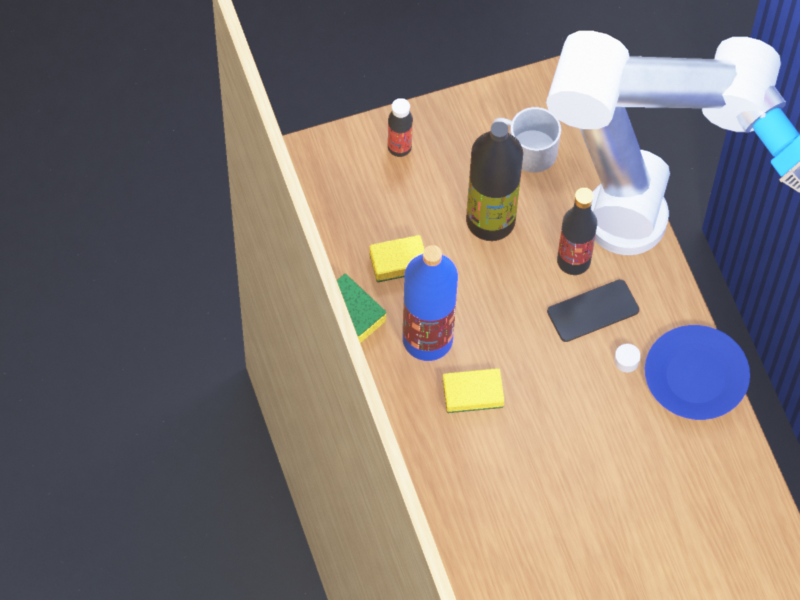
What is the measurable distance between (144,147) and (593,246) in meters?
1.537

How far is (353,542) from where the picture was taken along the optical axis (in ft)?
14.511

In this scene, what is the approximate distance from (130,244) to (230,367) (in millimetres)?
370

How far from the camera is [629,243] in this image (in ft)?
14.514

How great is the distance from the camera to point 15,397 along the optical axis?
5322 millimetres

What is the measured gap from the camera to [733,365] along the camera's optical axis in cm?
434.7

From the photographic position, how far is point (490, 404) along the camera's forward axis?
429.6 cm

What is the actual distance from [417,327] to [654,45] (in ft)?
5.599

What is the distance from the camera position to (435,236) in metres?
4.464

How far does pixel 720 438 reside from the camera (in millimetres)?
4296

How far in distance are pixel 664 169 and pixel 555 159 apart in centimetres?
23.1

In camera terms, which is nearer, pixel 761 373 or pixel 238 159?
pixel 238 159

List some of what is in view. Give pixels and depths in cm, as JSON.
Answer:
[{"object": "phone", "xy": [593, 310], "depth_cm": 439.4}, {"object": "mug", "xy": [536, 137], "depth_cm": 455.4}]

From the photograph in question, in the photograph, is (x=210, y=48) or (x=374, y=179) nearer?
(x=374, y=179)

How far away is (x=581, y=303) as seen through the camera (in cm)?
439.9

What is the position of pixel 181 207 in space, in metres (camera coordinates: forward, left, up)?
(5.534, 0.477, 0.202)

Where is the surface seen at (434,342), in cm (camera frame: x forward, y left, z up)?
(429.1, -5.8, -7.2)

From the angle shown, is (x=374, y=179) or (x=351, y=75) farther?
(x=351, y=75)
